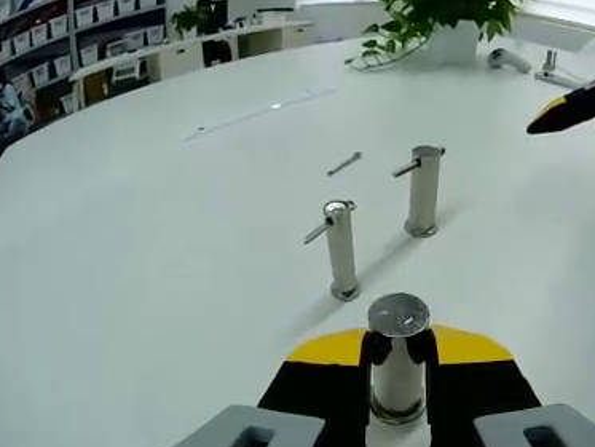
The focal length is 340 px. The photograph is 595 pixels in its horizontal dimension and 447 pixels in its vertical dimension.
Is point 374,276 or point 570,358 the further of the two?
point 374,276

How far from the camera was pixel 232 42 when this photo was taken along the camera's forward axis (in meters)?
3.662

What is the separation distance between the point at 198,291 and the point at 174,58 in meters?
2.829

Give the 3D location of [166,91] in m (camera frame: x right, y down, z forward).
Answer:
(-0.353, -0.313, 0.778)

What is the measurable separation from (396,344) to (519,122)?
45.5cm

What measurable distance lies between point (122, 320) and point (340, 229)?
0.166 m

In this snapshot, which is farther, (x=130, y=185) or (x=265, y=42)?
(x=265, y=42)

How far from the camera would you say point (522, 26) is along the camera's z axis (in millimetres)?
1653

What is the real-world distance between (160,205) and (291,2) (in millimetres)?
4398

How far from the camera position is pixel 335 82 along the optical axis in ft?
2.107

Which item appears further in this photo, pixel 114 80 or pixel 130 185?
pixel 114 80

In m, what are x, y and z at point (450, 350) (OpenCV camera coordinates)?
(0.041, 0.037, 0.085)

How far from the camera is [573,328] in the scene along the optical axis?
14.3cm

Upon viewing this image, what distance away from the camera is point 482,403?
6.1cm

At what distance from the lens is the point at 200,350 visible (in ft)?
0.609

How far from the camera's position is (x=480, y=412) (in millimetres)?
58

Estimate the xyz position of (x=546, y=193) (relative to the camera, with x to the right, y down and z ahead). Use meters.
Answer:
(0.228, -0.023, 0.252)

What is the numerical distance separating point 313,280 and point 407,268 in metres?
0.062

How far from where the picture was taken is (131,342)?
0.193 m

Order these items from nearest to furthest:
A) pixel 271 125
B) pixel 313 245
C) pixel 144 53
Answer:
pixel 313 245
pixel 271 125
pixel 144 53

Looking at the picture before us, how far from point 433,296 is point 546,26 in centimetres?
241.5

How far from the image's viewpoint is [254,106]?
555 mm

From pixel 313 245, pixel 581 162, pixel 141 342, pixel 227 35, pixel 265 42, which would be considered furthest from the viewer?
pixel 265 42
